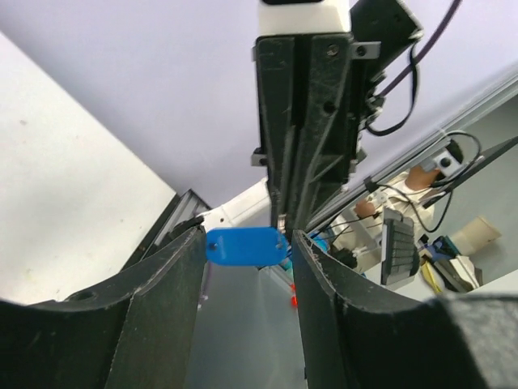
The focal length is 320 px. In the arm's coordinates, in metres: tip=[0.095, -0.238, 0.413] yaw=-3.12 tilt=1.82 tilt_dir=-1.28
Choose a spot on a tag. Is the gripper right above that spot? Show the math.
Tag: at (251, 246)
Spot straight below the gripper: below the image
Offset right in the image ≈ 0.013 m
Offset up in the image ≈ 0.013 m
Image right, in the arm's axes = (cos(yaw), sin(yaw)) = (cos(-3.12), sin(-3.12)) = (-1.000, -0.022)
Image up, in the arm's axes = (-sin(yaw), cos(yaw)) = (0.022, -1.000)
Move = offset right * image right + offset up * image up = 0.013 * (-1.000, -0.022) + 0.013 * (0.022, -1.000) = (-0.013, -0.013) m
New position = tip + move = (0.095, -0.238) + (-0.013, -0.013) = (0.082, -0.251) m
Distance to move = sqrt((-0.013)^2 + (-0.013)^2) = 0.018 m
Lined up (within 0.02 m)? 0.018 < 0.02, so yes
